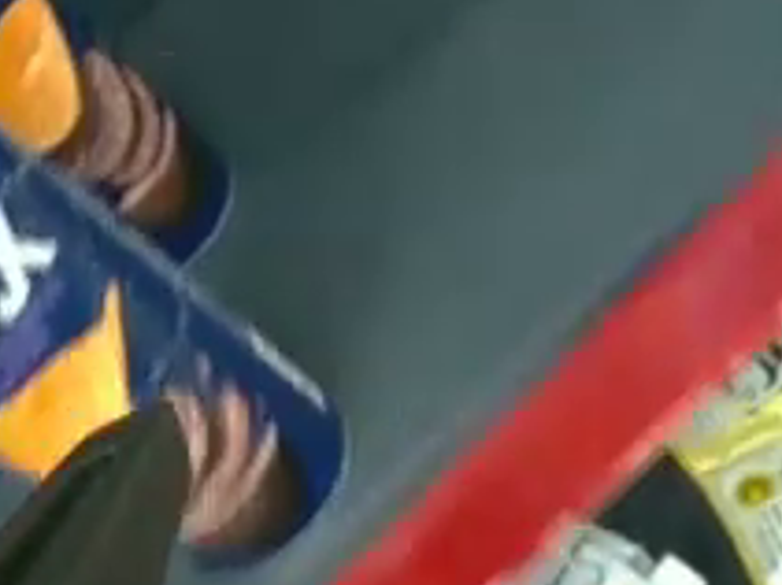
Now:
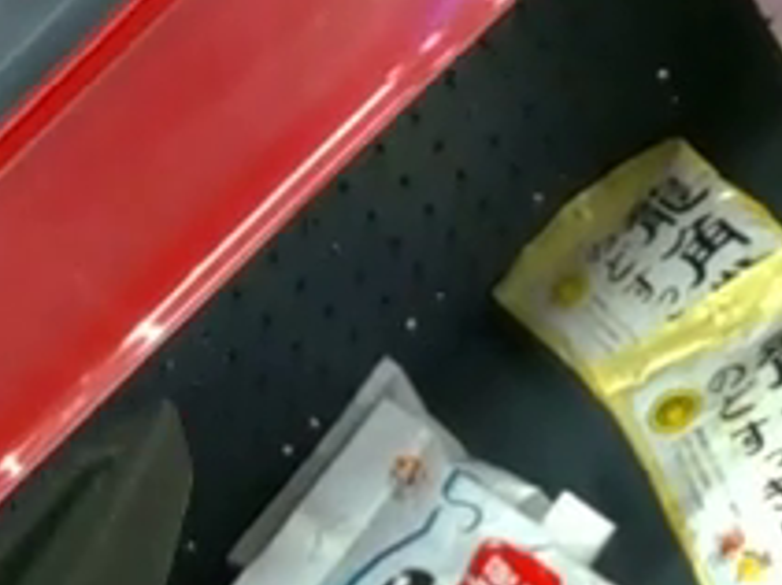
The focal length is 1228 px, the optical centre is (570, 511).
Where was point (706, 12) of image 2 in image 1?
hidden
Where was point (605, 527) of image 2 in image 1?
[700, 583]
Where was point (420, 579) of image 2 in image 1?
out of view
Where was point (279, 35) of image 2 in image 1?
[626, 390]
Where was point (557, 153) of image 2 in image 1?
hidden
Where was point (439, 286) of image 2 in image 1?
hidden
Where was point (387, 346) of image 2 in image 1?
hidden
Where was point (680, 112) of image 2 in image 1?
hidden
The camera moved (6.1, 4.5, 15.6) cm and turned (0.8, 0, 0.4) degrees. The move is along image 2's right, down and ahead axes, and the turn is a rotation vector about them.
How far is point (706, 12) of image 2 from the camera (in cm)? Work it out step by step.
Same point in image 1: hidden, so can't triangulate
Depth ≈ 64.8 cm
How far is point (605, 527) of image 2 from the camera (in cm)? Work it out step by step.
Same point in image 1: (700, 583)
Lens distortion: small
Without the rotation = (700, 583) rotated by (-0.8, 0, -0.4) degrees = (701, 599)
Shift in x = 701 − 605 = 96 px
Pixels from centre = 701 − 570 = 131 px
Depth = (focal length × move right − pixels from centre × move ahead) ÷ shift = (1228 × 6.1 − 131 × 15.6) ÷ 96 = (7490.8 − 2043.6) ÷ 96 = 5447.2 ÷ 96 = 56.7 cm
